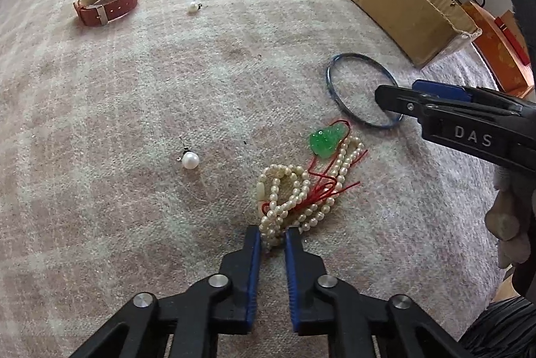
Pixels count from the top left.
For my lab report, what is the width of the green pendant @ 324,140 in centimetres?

Around 1.6 cm, I'd say.

